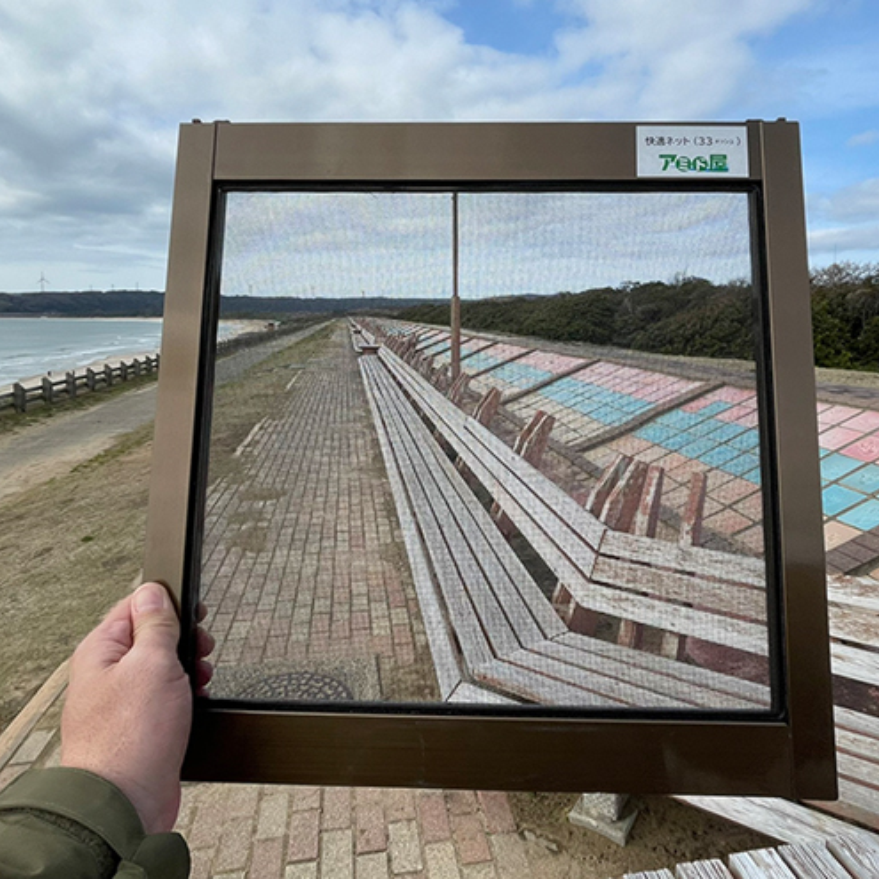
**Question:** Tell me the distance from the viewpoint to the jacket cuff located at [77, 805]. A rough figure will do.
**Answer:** Approximately 38 cm.

